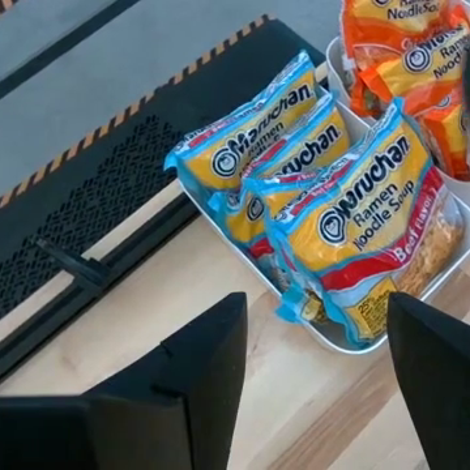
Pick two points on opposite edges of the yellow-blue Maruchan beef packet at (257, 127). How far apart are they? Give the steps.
Physical size: about 12.8 cm
Edges: (182, 183), (316, 85)
Apparent size = sqrt((316 - 182)^2 + (183 - 85)^2) = 166 px
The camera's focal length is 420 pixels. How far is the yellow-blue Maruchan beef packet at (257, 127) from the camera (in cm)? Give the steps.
Depth = focal length * physical size / apparent size = 420 * 12.8 / 166 = 32.4 cm
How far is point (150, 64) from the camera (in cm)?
158.2
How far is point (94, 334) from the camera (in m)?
0.36
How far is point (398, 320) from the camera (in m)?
0.10
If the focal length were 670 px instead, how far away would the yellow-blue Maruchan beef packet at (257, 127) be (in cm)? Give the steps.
Depth = focal length * physical size / apparent size = 670 * 12.8 / 166 = 51.7 cm
